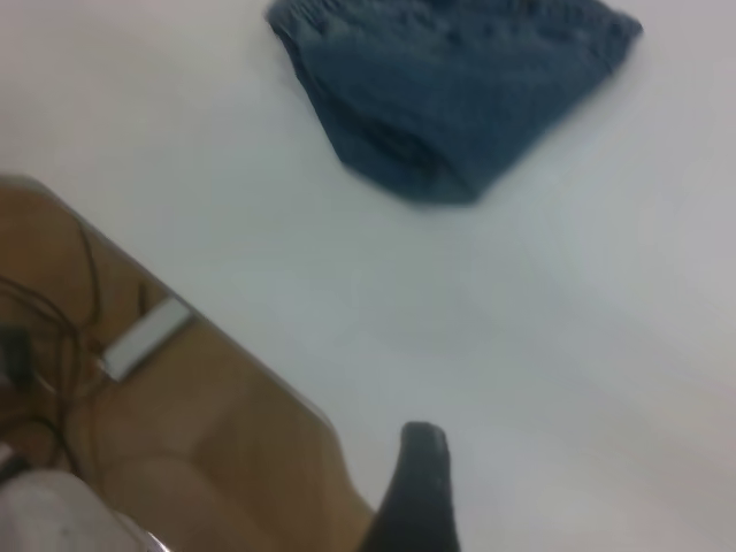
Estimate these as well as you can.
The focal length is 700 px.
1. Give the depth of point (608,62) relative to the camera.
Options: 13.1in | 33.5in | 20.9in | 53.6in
20.9in
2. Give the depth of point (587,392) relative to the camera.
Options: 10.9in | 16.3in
16.3in
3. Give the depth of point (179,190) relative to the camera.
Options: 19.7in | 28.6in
19.7in
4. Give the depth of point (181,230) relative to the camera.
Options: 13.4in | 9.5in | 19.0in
19.0in
